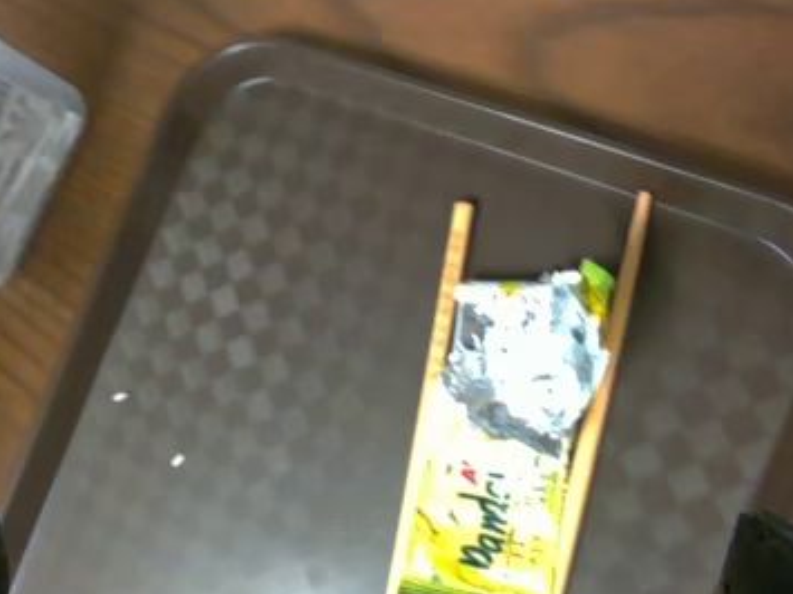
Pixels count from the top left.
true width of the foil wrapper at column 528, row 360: 5.7 centimeters
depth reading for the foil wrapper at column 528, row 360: 26.6 centimeters
